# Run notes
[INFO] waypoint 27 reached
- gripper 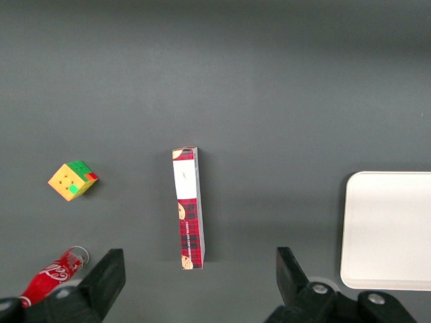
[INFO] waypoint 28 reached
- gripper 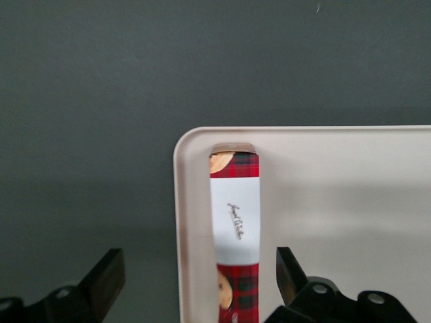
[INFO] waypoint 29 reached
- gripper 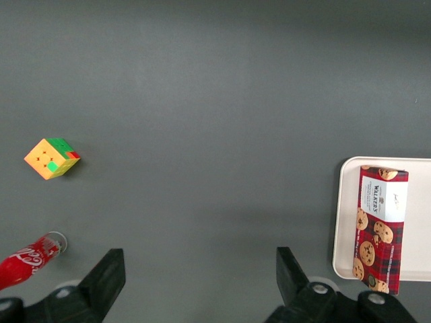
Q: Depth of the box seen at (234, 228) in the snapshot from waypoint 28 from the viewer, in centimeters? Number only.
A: 20.1
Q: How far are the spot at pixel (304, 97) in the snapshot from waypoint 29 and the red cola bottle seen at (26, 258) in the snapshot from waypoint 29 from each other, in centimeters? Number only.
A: 60.2
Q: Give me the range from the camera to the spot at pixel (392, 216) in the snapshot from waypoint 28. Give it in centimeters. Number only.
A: 27.3
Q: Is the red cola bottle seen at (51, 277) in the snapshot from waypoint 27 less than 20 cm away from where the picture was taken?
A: nope
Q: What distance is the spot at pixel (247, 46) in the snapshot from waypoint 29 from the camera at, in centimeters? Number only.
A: 51.6
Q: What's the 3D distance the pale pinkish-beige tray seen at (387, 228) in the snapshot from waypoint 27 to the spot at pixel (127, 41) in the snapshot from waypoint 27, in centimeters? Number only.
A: 68.5
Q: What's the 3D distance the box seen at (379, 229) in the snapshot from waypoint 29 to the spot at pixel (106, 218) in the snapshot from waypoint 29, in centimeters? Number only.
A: 54.7
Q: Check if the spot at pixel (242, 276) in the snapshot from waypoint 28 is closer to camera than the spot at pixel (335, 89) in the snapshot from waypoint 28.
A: yep
